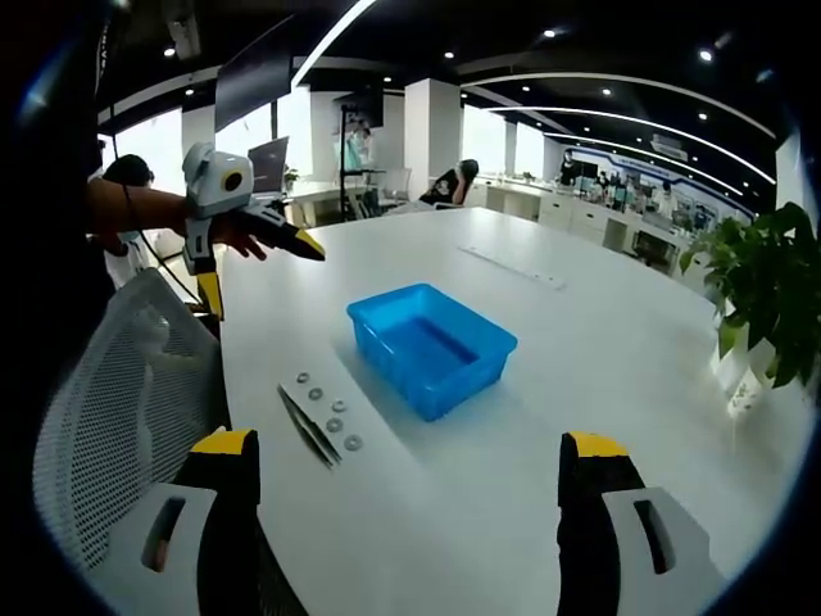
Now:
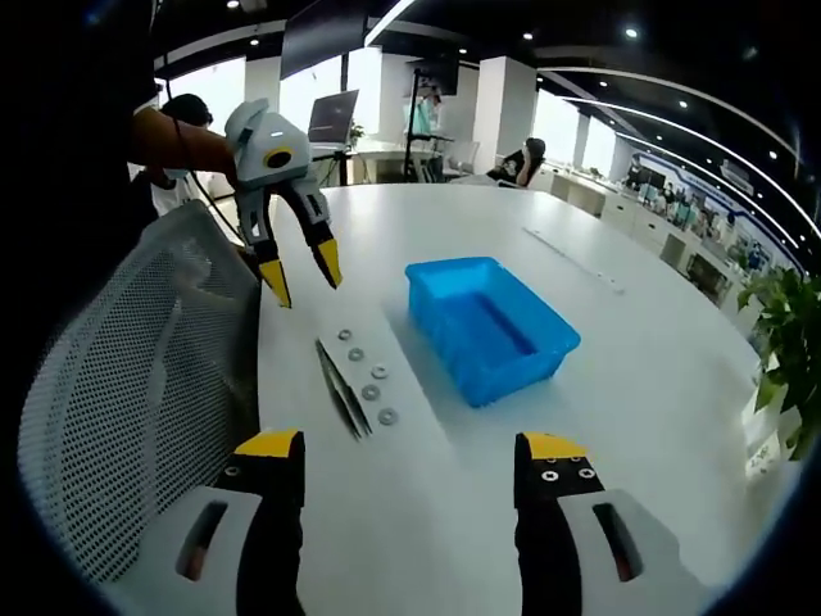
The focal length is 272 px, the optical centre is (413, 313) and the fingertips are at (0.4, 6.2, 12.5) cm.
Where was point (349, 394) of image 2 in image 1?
[315, 429]
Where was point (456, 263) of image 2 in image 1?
[393, 295]
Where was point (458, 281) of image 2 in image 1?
[397, 311]
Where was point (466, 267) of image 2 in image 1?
[403, 297]
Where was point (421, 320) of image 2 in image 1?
[367, 352]
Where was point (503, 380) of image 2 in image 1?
[449, 393]
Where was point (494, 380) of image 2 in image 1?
[438, 393]
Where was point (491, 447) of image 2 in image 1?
[450, 455]
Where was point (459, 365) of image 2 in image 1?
[407, 387]
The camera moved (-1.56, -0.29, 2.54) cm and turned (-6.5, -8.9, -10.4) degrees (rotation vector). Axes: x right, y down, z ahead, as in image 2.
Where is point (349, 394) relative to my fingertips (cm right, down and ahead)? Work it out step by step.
Match in image 1: (315, 429)
Lens distortion: too large to triangulate
Depth ≈ 22.3 cm
Right of the camera ≈ -5.5 cm
Down from the camera ≈ 7.0 cm
From the fingertips = (right, down, depth) − fingertips = (-5.5, 7.0, 22.3) − (0.4, 6.2, 12.5) = (-5.9, 0.8, 9.8) cm
Between the fingers? no
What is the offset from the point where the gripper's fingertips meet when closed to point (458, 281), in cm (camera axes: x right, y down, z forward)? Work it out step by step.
Match in image 1: (397, 311)
Lens distortion: small
Without the rotation = (397, 311) rotated by (6.5, 8.9, 10.4) degrees = (443, 281)
Parallax in x = 443 − 458 = -15 px
Pixels from centre = 443 − 413 = 30 px
Depth = (focal length × move right − pixels from centre × move ahead) / parallax = (272 × (-1.56) − 30 × 2.54) / (-15) = (-424.32 − 76.2) / (-15) = -500.52 / (-15) = 33.4 cm
Right of the camera = (x − centre x) × depth / focal length = (458 − 413) × 33.4 / 272 = 5.5 cm
Down from the camera = (y − centre y) × depth / focal length = (281 − 313) × 33.4 / 272 = -3.9 cm
From the fingertips = (right, down, depth) − fingertips = (5.5, -3.9, 33.4) − (0.4, 6.2, 12.5) = (5.1, -10.1, 20.9) cm
Between the fingers? no
